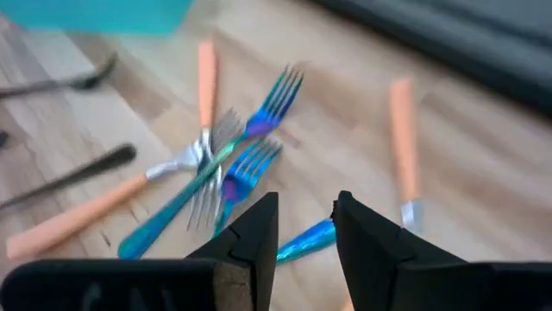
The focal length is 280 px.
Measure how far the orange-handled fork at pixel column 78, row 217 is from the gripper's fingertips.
About 216mm.

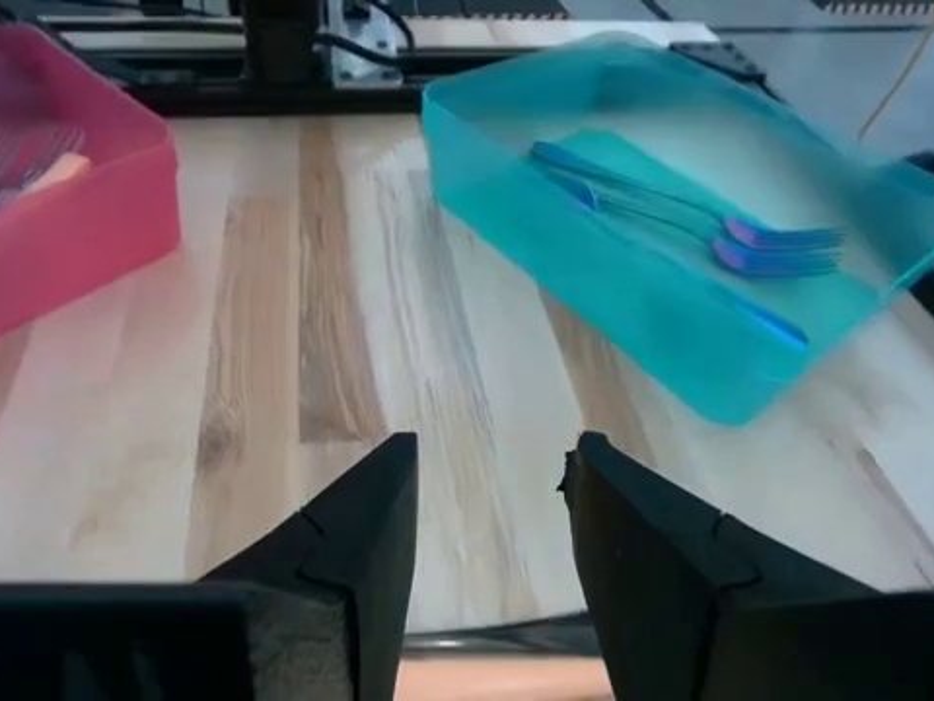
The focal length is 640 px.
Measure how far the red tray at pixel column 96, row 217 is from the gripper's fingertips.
About 281mm.

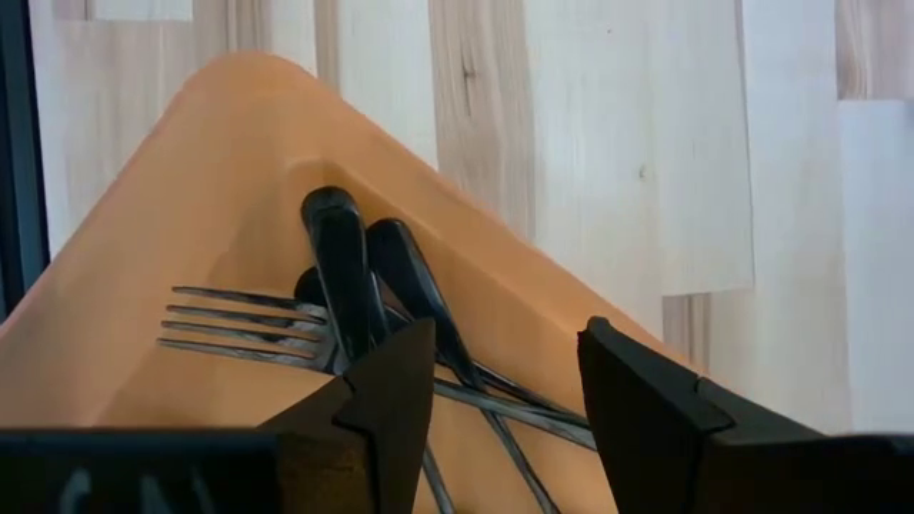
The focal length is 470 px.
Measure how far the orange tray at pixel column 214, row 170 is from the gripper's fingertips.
About 132mm.

